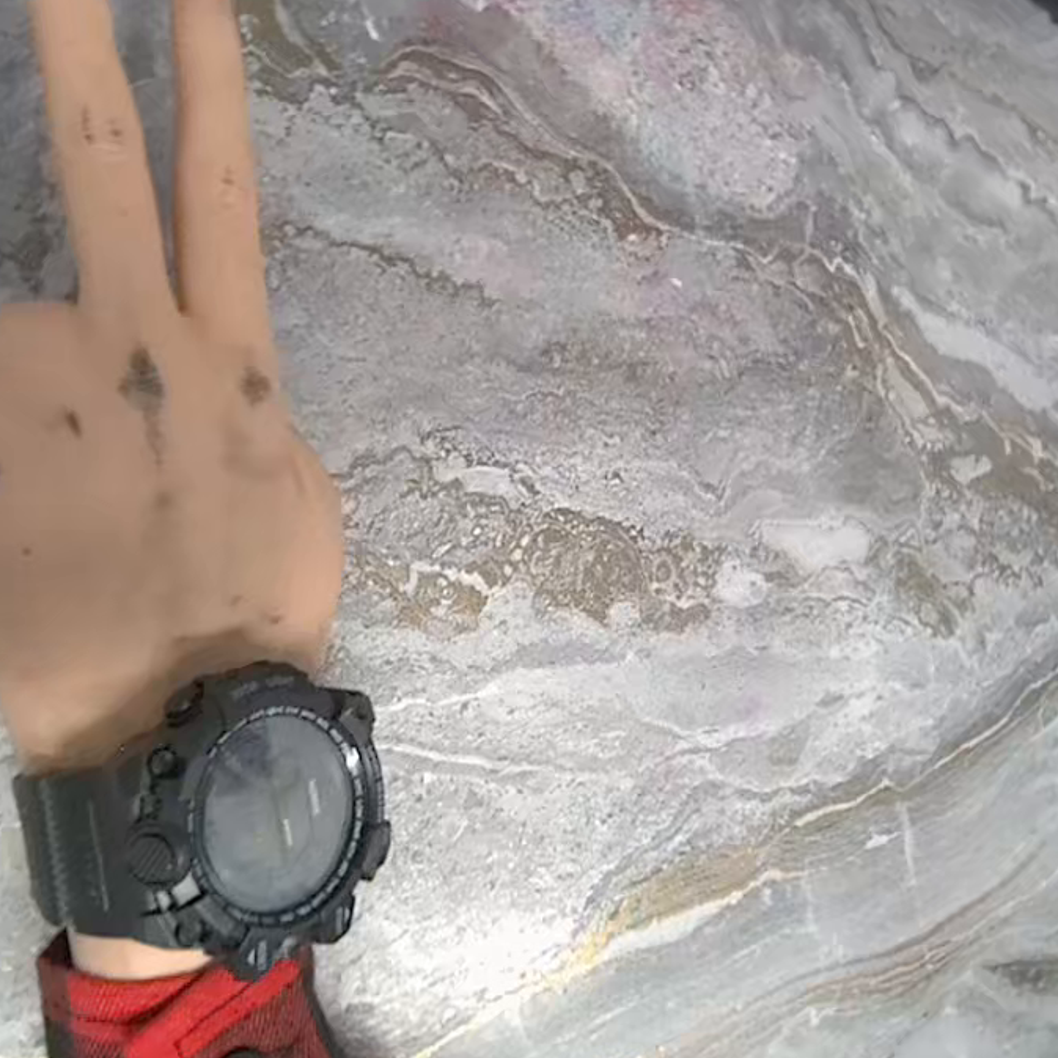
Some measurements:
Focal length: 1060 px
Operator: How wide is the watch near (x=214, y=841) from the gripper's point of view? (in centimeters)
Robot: 6.7 cm
